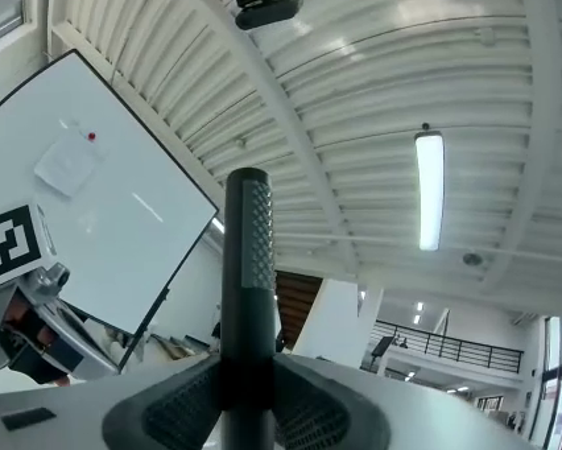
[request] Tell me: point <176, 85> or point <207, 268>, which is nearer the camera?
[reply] Between point <207, 268> and point <176, 85>, the nearer to the camera turns out to be point <176, 85>.
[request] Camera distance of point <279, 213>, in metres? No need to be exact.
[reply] From the look of it, point <279, 213> is 3.2 meters from the camera.
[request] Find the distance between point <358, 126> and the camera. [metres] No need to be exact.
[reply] The camera is separated from point <358, 126> by 1.7 meters.
